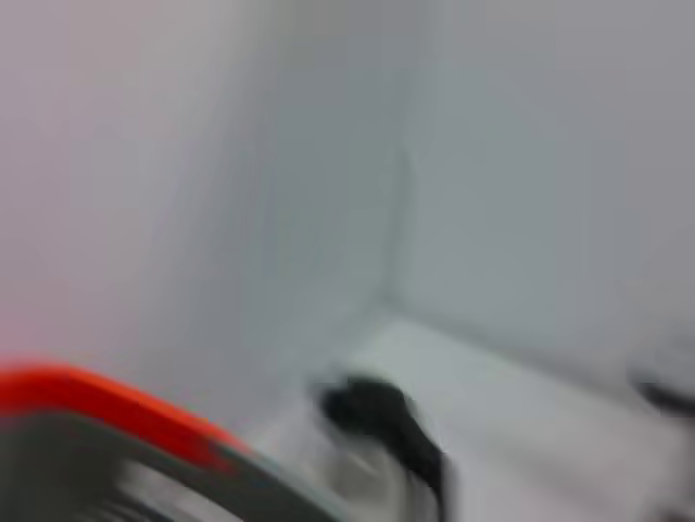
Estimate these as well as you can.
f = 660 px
Query: Which one is closer to the lens, point (x=370, y=42) or point (x=437, y=76), in this image? Format: JSON
Result: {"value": "point (x=370, y=42)"}
Query: Is the separation between point (x=124, y=330) and the camera under 34cm? Format: JSON
Result: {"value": false}
Query: What's the range from the camera to point (x=51, y=161)? Report lengths in centimetres. Format: JSON
Result: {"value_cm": 37.9}
Query: Let me know the depth of point (x=217, y=463). Report lengths in centimetres. Format: JSON
Result: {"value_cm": 33.9}
Query: Could you figure out which of point (x=692, y=251) and point (x=185, y=253) is farther away? Format: JSON
Result: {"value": "point (x=692, y=251)"}
